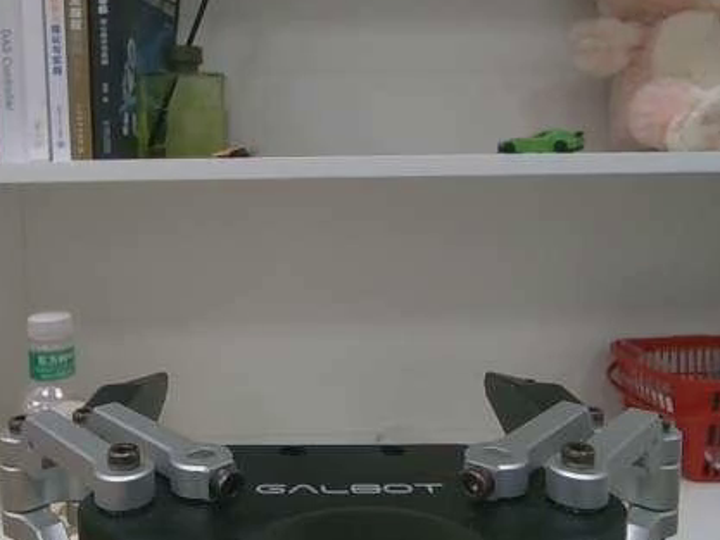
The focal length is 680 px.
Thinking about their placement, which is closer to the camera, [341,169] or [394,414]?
[341,169]

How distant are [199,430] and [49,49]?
0.488m

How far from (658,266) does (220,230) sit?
0.550 metres

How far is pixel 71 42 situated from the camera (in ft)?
1.920

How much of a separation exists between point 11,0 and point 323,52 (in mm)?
352

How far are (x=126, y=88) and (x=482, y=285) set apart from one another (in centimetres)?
48.4

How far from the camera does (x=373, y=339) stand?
85.8cm

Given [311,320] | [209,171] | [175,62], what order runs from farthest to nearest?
[311,320]
[175,62]
[209,171]

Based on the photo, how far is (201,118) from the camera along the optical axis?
0.672m

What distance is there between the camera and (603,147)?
0.858 m

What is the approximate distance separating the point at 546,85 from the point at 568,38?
0.093 metres

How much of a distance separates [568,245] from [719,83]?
246 millimetres

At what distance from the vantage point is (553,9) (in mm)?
824

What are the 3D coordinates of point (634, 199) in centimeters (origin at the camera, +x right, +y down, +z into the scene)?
(33.8, -8.9, 87.5)

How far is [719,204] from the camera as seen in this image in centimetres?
89.0

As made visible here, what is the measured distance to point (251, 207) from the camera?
0.814 metres

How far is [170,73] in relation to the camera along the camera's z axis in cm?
66.4

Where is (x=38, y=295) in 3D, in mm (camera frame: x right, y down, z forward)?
(-390, 32, 794)

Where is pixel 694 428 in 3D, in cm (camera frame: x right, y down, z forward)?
(33.6, 15.9, 73.1)

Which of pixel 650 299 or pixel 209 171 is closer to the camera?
pixel 209 171

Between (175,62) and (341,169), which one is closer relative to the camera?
(341,169)

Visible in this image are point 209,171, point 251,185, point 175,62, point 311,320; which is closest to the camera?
point 209,171

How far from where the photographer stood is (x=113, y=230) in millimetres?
796
